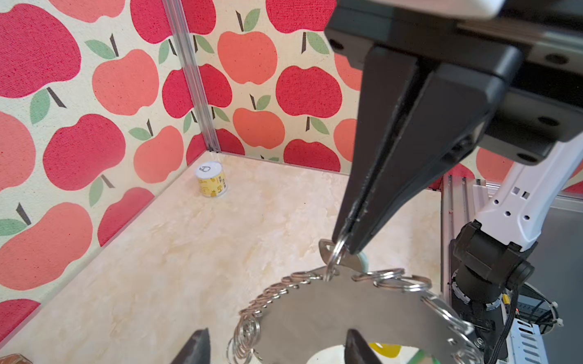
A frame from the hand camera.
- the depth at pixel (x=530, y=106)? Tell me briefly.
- Depth: 10.7 cm.
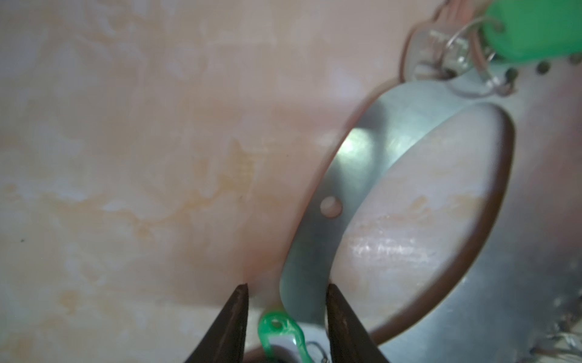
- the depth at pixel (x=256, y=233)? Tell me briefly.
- Depth: 9.3 cm.
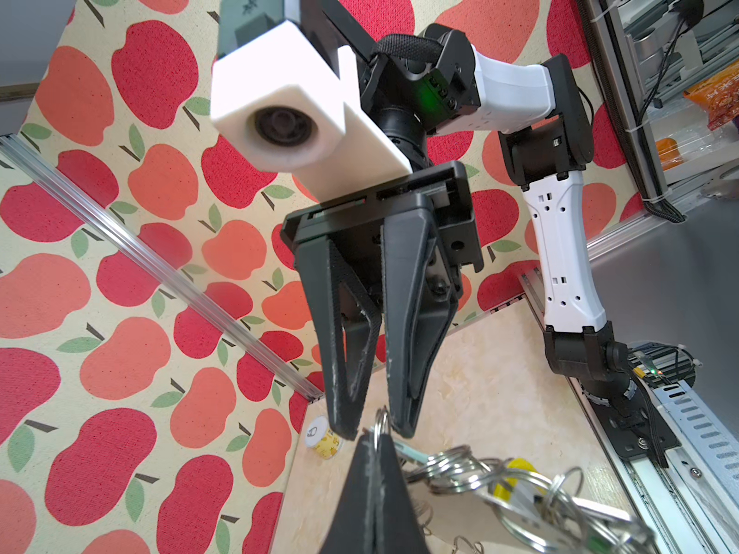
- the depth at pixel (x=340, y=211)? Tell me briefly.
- Depth: 15.6 cm.
